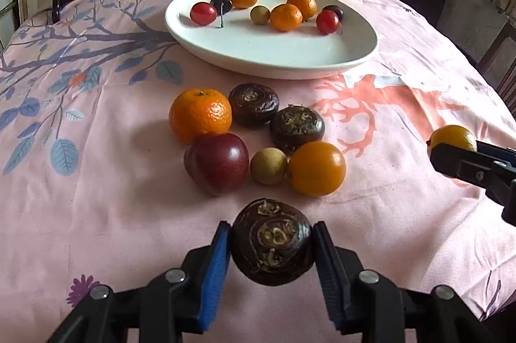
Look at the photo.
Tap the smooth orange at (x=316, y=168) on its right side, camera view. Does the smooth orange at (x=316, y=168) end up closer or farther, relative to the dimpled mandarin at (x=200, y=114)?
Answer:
Closer
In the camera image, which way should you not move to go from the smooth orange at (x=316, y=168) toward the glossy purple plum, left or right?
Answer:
Right
